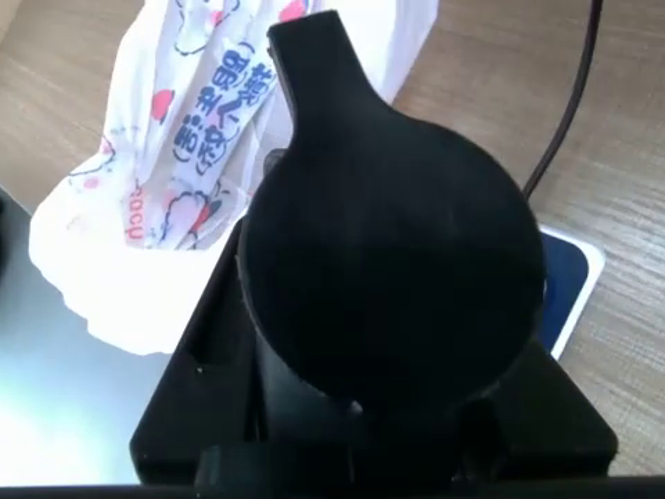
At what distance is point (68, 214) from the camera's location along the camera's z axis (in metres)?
0.34

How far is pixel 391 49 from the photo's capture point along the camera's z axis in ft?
0.92

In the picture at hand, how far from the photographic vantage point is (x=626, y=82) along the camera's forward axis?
0.24m

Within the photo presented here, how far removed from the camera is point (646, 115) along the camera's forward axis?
23.2 cm

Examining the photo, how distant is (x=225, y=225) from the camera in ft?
1.03

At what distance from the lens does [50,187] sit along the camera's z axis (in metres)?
0.41

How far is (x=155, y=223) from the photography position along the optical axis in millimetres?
338

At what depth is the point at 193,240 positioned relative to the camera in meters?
0.32

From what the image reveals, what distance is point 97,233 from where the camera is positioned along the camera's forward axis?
33.4cm
